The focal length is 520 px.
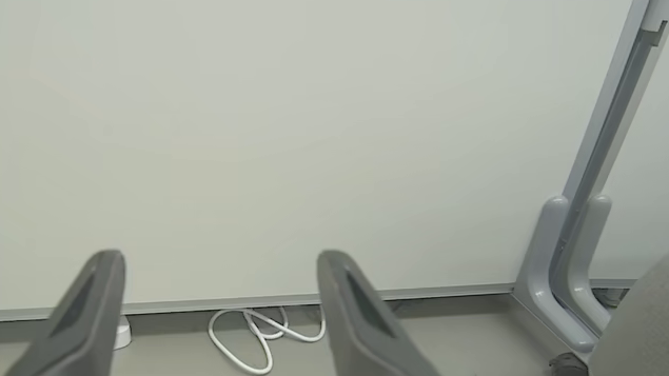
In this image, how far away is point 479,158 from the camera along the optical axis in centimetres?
79.7

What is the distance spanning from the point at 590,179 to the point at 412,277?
0.310 meters

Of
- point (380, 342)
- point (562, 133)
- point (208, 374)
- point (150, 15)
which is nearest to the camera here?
point (380, 342)

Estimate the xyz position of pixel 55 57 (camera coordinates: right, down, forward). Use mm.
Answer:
(-321, -154, 560)

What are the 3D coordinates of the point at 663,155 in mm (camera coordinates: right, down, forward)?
(504, -48, 897)

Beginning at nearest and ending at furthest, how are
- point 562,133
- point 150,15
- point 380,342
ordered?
point 380,342, point 150,15, point 562,133

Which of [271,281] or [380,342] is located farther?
[271,281]

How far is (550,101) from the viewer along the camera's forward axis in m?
0.791

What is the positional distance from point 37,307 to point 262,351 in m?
0.352

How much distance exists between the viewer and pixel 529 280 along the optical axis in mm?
923

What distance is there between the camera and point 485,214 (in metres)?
0.848

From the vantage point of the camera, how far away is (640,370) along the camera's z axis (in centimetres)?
60.6

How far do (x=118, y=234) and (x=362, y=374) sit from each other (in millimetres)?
668

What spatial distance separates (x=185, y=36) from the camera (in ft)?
1.965

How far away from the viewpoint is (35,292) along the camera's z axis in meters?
0.675

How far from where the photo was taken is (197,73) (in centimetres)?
62.1

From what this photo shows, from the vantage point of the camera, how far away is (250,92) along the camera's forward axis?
2.135ft

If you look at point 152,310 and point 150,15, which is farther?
point 152,310

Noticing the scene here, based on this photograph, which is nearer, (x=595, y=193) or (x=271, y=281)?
(x=271, y=281)

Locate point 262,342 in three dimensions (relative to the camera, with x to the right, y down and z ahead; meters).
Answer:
(-0.114, 0.250, 0.810)

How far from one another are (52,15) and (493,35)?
541 mm

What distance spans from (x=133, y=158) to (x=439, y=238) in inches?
18.97

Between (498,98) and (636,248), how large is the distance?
0.434m
